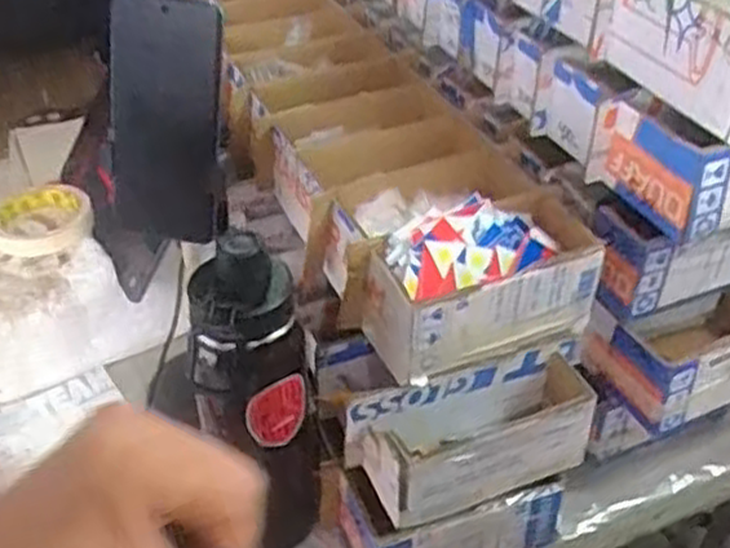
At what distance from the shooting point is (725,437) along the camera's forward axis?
785mm

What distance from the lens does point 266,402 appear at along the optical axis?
1.933 ft

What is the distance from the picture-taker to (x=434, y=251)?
625 millimetres

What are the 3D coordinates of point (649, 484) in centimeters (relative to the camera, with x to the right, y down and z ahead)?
(24.3, 17.9, 75.2)

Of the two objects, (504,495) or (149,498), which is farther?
(504,495)

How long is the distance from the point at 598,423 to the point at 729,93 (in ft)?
1.000

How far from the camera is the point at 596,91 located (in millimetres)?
642

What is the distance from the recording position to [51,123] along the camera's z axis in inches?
50.55

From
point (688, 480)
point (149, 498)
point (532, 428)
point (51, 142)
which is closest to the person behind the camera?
point (149, 498)

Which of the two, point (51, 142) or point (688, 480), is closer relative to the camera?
point (688, 480)

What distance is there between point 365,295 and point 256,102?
262 millimetres

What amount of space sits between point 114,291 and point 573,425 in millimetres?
442

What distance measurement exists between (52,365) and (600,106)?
0.549m

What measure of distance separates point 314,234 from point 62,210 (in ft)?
1.061

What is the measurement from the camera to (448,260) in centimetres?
62.7

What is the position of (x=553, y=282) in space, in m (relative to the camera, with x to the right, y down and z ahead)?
(0.131, 0.006, 0.614)

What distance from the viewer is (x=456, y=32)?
81.3cm

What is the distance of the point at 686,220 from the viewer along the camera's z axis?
1.961 ft

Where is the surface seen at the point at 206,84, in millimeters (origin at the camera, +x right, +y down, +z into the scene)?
(-113, -134, 624)

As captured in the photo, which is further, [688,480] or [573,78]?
[688,480]

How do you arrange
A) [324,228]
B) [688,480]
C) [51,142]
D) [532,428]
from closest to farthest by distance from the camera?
1. [532,428]
2. [324,228]
3. [688,480]
4. [51,142]

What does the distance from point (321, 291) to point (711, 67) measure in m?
0.347

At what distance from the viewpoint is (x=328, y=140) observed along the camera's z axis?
75.0 centimetres
